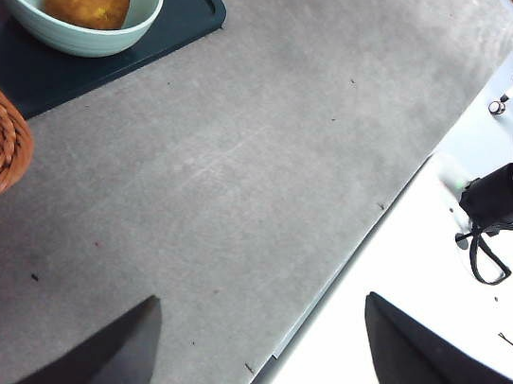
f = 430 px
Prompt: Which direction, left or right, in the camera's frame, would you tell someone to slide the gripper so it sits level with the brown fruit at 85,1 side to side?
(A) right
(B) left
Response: B

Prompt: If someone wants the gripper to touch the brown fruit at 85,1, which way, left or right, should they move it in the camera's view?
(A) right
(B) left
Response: B

